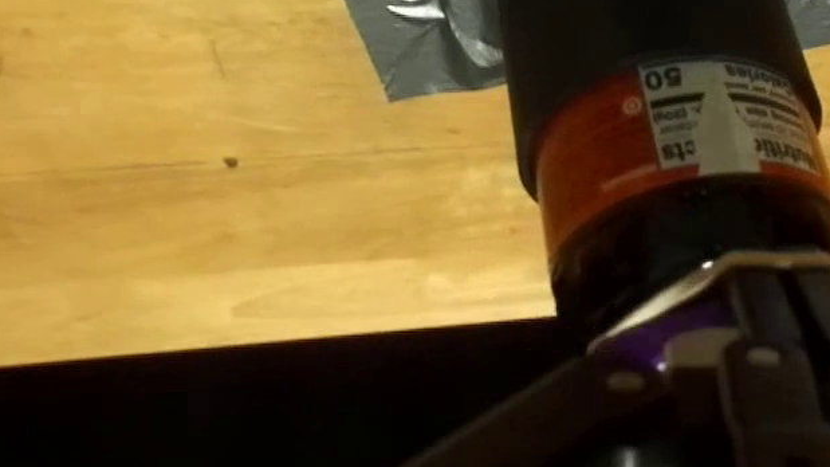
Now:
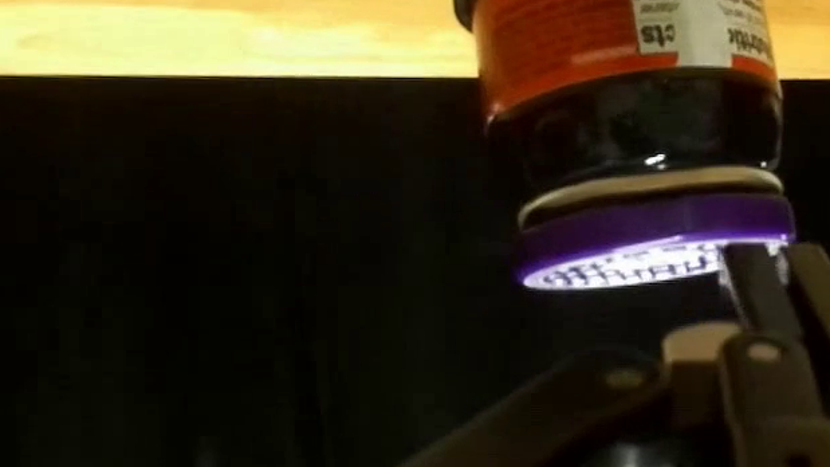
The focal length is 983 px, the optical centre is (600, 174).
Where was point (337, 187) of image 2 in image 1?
hidden
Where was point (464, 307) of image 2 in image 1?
out of view
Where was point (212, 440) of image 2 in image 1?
out of view
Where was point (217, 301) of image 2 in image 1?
out of view
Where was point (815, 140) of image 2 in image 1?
out of view
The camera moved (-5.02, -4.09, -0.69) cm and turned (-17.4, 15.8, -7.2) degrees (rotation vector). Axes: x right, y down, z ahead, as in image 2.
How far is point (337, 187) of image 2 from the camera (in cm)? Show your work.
Same point in image 1: hidden, so can't triangulate
Depth: about 68.2 cm
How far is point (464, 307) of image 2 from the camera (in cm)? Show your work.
Same point in image 1: out of view, so can't triangulate
Depth: about 69.3 cm
